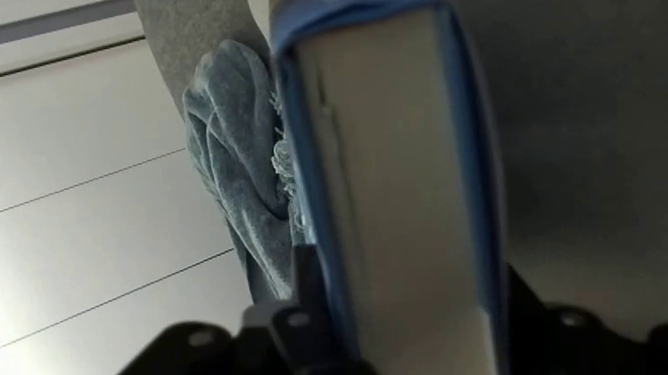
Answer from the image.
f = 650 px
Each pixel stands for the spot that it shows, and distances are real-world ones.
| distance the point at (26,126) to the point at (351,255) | 211.5 cm. |
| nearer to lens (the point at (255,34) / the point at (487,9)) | The point at (487,9). |
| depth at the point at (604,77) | 19.3 cm. |
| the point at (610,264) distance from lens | 21.3 cm. |
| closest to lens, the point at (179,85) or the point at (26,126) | The point at (179,85). |
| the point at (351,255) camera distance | 13.0 cm. |
